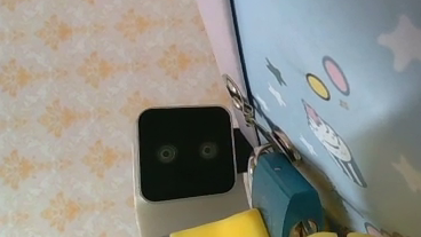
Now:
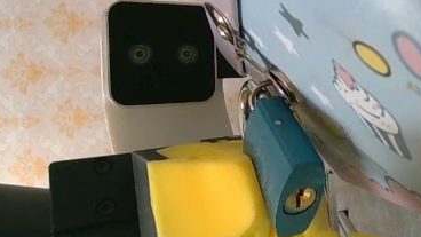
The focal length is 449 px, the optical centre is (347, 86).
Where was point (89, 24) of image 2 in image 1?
[123, 157]
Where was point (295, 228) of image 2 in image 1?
out of view
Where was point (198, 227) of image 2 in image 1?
out of view
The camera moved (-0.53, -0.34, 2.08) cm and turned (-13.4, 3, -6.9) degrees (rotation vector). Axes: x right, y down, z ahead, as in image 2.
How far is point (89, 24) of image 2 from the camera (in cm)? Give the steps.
Same point in image 1: (123, 157)
Lens distortion: small
Without the rotation = (123, 157) rotated by (13.4, -3, 6.9) degrees = (93, 22)
Shift in x = 93 - 89 = 4 px, too small to triangulate
Depth ≈ 66.3 cm
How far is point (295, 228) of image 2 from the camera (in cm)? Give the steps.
Same point in image 1: out of view, so can't triangulate
Depth ≈ 11.1 cm
